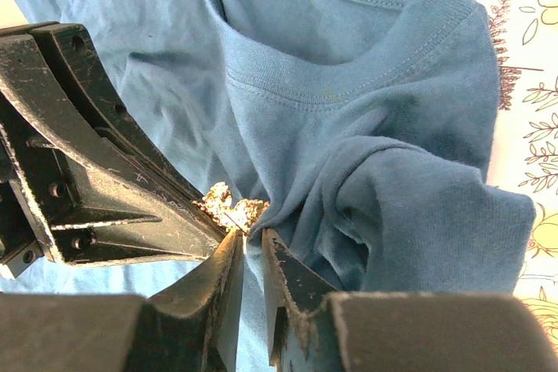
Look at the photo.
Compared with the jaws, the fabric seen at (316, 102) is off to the right.
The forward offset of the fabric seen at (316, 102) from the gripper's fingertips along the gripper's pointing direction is 4.7 cm.
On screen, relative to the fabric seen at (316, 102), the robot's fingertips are lower.
